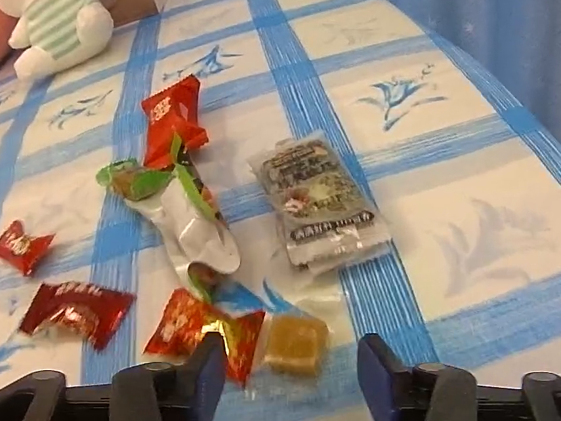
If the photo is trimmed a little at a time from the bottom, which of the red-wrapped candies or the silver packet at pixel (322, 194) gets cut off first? the red-wrapped candies
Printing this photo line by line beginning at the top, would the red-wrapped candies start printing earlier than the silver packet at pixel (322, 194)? no
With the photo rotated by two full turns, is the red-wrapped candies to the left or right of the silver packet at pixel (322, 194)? left
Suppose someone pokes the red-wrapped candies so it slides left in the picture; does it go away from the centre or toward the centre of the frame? away from the centre
